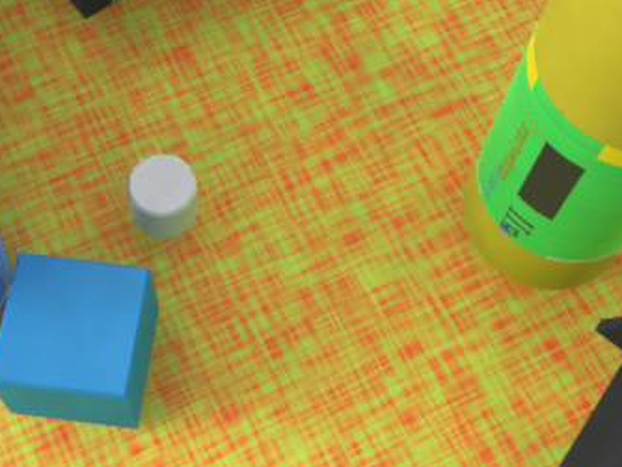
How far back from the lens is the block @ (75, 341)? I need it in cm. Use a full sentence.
Relative to the camera, the block @ (75, 341) sits at a depth of 48.8 cm.
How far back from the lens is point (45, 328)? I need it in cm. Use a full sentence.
The photo places point (45, 328) at a depth of 48.9 cm.
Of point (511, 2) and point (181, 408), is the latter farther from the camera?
no
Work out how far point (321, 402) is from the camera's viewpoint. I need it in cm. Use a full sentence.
In this image, the depth of point (321, 402) is roughly 54.6 cm.
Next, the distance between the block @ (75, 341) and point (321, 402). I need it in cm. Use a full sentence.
The actual distance between the block @ (75, 341) and point (321, 402) is close to 12.8 cm.
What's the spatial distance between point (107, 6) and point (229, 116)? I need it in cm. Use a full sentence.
As the crow flies, point (107, 6) to point (229, 116) is 9.8 cm.
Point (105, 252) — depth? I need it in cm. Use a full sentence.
The distance from the camera to point (105, 252) is 56.9 cm.
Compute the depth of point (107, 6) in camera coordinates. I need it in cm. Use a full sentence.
The distance from the camera to point (107, 6) is 62.4 cm.
